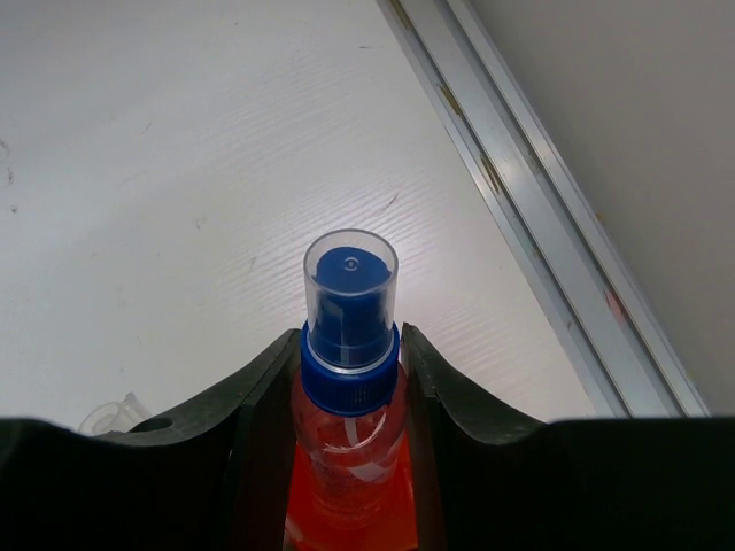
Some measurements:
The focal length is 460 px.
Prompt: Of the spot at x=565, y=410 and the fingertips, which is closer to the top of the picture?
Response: the fingertips

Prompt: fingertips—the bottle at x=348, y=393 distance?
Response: 29 millimeters

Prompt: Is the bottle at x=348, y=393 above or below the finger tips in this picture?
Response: below

